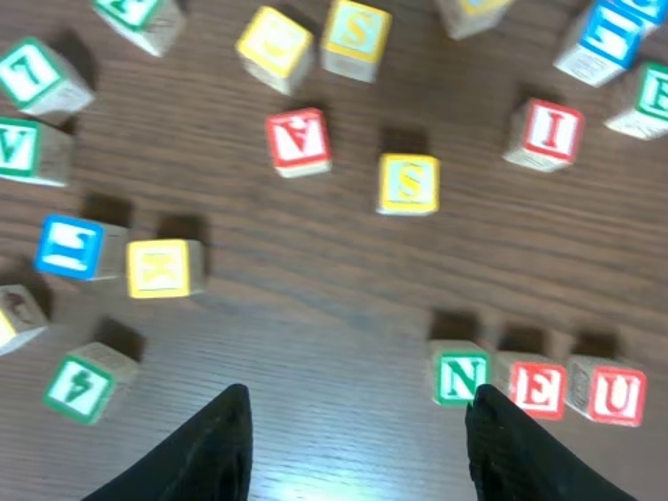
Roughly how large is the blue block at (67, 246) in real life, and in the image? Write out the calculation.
Physical size ≈ 3.2 cm
Edge pixels: (39, 240), (99, 253)
Size in the image = √((99 − 39)² + (253 − 240)²) = 61 px
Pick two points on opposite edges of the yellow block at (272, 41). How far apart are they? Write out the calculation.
Physical size ≈ 3.2 cm
Edge pixels: (249, 26), (299, 59)
Size in the image = √((299 − 249)² + (59 − 26)²) = 60 px
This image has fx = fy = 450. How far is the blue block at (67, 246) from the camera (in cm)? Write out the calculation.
Distance from the camera = focal length × physical size ÷ size in the image = 450 × 3.2 ÷ 61 = 23.6 cm
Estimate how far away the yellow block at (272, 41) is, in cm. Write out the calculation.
Distance from the camera = focal length × physical size ÷ size in the image = 450 × 3.2 ÷ 60 = 24.0 cm
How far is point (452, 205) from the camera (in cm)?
27.8
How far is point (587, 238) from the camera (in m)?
0.282
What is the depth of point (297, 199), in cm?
27.3
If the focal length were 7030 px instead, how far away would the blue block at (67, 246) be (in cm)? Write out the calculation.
Distance from the camera = focal length × physical size ÷ size in the image = 7030 × 3.2 ÷ 61 = 368.8 cm
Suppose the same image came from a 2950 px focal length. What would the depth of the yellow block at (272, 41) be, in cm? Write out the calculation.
Distance from the camera = focal length × physical size ÷ size in the image = 2950 × 3.2 ÷ 60 = 157.3 cm
